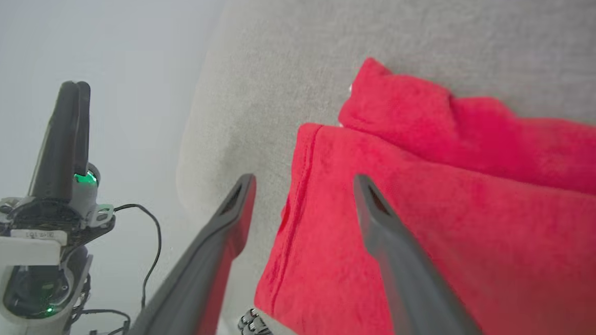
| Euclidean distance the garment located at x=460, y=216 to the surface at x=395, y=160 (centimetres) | 4.3 |
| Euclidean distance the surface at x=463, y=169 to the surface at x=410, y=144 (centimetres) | 3.0 |
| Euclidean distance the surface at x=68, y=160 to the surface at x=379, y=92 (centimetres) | 22.6 |
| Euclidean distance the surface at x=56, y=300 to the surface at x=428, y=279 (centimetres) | 27.9 |
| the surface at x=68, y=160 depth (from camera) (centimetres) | 18.2 |
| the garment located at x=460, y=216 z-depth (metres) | 0.115 |
